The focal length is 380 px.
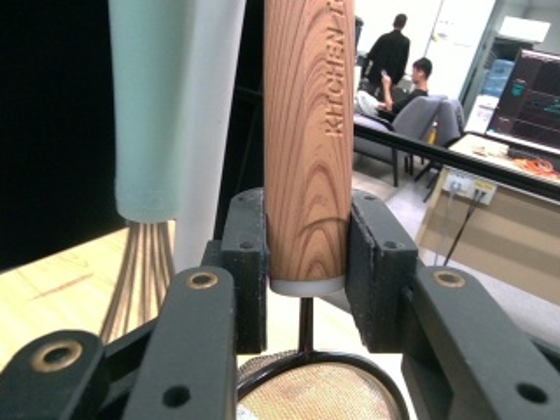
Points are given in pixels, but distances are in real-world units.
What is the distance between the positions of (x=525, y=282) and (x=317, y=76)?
162.1 cm

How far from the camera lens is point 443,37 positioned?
405.6cm

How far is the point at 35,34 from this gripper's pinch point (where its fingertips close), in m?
1.171

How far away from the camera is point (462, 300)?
0.218 ft

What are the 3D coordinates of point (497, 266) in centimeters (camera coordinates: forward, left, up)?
(142.6, -82.2, -21.5)

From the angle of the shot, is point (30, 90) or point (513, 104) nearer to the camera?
point (30, 90)

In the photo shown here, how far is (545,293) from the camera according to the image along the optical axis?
1.382 m

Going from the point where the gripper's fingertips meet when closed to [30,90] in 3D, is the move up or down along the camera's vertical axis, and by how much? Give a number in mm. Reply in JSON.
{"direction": "up", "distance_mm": 331}

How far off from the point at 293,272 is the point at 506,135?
5.711 ft

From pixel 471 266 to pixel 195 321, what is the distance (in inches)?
63.31

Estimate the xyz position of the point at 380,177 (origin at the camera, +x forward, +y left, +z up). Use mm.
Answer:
(3354, -887, 286)

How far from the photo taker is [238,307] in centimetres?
7.9

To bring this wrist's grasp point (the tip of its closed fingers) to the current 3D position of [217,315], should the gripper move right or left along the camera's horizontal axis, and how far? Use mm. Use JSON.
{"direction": "left", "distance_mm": 19}

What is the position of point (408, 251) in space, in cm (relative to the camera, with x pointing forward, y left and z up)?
(7.6, -2.6, -0.8)

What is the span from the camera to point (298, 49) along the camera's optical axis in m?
0.089

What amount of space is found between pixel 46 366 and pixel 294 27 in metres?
0.082

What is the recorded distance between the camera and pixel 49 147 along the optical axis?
1114mm

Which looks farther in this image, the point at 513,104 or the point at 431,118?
the point at 431,118

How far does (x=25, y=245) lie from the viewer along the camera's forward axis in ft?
3.851

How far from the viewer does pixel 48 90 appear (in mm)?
1052

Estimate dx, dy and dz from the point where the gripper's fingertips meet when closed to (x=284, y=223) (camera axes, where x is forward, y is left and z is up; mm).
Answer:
(-18, 8, 3)

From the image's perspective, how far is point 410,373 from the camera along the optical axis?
75mm

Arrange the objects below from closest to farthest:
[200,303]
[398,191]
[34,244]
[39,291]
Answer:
[200,303] < [39,291] < [34,244] < [398,191]

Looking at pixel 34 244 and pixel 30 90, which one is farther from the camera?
pixel 34 244

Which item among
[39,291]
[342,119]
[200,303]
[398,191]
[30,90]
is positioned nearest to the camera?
[200,303]

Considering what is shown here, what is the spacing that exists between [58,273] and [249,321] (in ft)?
1.778

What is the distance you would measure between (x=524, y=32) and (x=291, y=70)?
4.686 meters
